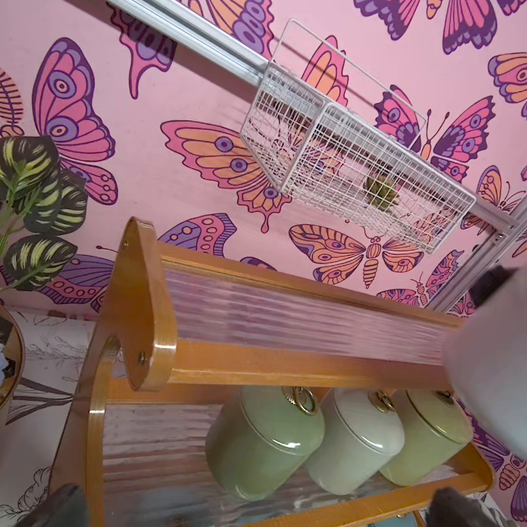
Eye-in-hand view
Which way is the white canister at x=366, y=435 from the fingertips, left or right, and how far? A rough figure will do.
Probably 9 centimetres to the right.
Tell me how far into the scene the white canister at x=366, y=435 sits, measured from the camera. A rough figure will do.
I'd say 29 centimetres.
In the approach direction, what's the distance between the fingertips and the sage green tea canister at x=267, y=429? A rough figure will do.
12 centimetres in the pointing direction.
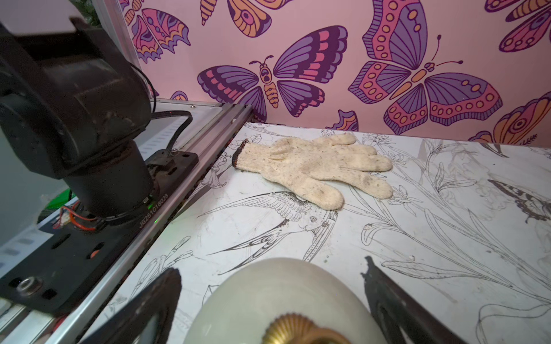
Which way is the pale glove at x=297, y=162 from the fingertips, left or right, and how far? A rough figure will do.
Probably 3 centimetres to the right.
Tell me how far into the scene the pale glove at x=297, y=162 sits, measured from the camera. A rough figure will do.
I'd say 27 centimetres.
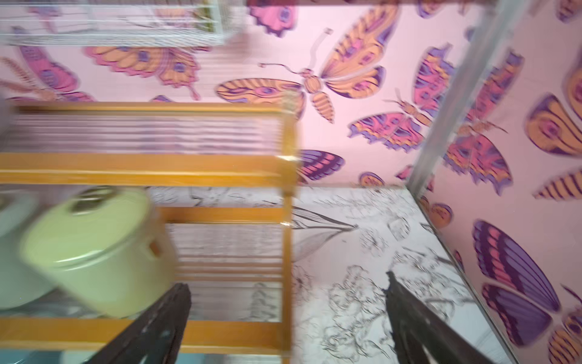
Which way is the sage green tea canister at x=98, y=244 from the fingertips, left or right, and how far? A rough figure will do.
Probably 13 centimetres to the left.
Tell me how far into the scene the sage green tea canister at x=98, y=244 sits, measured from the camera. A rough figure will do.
I'd say 14 centimetres.
